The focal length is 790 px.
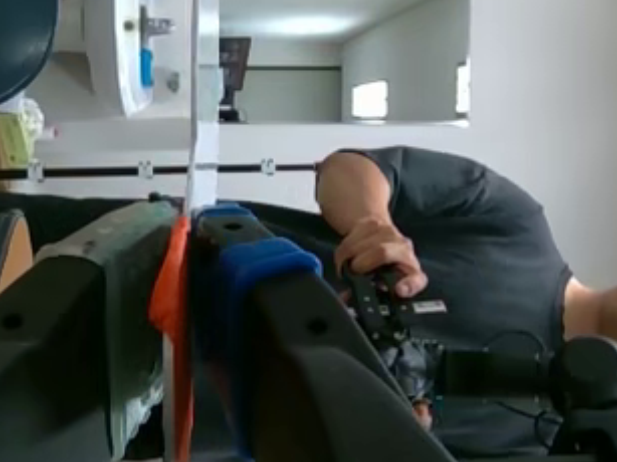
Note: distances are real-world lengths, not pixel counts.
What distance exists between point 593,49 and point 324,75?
1.005 metres

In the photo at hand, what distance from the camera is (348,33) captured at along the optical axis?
3109 millimetres

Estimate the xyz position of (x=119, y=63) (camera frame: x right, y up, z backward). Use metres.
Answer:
(-0.541, 0.480, -2.217)

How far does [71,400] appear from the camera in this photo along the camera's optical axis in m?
0.090

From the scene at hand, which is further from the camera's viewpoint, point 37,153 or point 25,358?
point 37,153

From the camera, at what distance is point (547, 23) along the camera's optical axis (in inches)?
102.56

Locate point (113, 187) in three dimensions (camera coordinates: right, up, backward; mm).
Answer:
(-492, 109, -1963)

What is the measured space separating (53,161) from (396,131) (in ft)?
3.718

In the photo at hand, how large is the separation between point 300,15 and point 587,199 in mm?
1273

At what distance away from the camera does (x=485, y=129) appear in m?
2.636

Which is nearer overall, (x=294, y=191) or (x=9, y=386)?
(x=9, y=386)

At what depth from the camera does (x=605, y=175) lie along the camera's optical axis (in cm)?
268.9

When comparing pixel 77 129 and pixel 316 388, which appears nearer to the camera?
pixel 316 388

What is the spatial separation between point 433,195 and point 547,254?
0.634 ft

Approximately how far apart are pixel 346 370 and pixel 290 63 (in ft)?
10.136

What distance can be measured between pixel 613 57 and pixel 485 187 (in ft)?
5.751

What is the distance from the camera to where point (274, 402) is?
0.090 metres

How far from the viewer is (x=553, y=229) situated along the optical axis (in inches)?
106.28

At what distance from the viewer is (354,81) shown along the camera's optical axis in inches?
123.35

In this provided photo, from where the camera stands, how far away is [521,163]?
104.73 inches

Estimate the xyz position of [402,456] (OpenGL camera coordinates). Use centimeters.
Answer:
(0.8, -1.9, -6.7)
